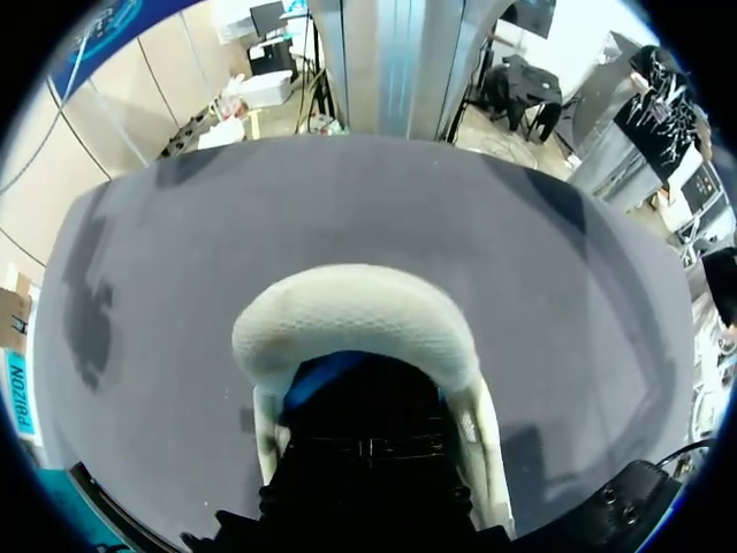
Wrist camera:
So which is further, the padded collar at 358,327 or pixel 526,183?
pixel 526,183
Compare the depth of pixel 501,138 and pixel 314,234; which is closer to the camera?
pixel 314,234
What's the distance from my viewpoint to pixel 354,78, in millimetres?
~400 millimeters
How far from the camera would you say pixel 205,256 is, in millimetres?
~170 millimeters
